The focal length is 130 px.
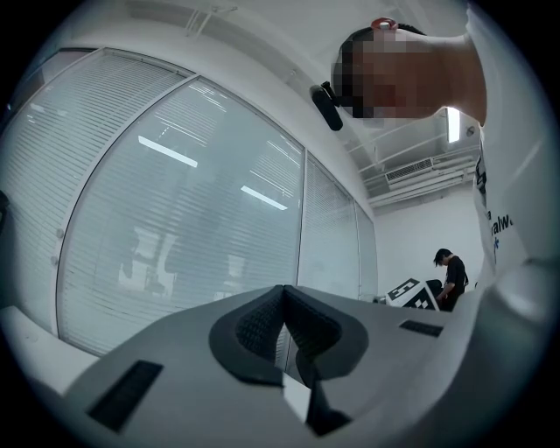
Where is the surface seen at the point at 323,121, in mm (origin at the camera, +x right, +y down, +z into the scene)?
(635, -1558, 1705)

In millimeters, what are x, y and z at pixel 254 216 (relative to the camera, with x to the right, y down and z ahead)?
(-137, -26, 640)

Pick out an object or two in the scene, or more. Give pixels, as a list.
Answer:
- distant person (452, 273)
- window blinds (175, 210)

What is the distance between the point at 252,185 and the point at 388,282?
2590 mm

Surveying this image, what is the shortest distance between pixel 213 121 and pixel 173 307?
2.913ft

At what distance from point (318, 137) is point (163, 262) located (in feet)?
5.705

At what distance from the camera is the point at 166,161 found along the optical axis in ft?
1.334

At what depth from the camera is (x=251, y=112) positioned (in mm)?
777

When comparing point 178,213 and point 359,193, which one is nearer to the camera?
point 178,213

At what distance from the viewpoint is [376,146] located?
1.820 metres

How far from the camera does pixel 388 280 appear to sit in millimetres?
1801

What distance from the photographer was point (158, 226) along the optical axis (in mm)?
367

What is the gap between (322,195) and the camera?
1116 mm

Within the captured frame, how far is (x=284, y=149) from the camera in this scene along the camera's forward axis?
36.26 inches

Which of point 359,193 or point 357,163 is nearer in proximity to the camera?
point 359,193

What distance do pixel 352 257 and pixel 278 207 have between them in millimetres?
1035

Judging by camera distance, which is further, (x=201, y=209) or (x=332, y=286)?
(x=332, y=286)

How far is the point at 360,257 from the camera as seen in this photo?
1.428m
